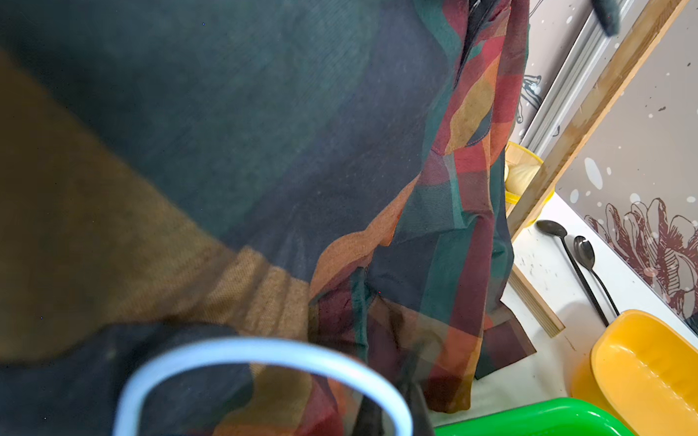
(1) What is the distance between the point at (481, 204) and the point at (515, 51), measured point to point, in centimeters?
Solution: 15 centimeters
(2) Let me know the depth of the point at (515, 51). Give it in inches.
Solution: 13 inches
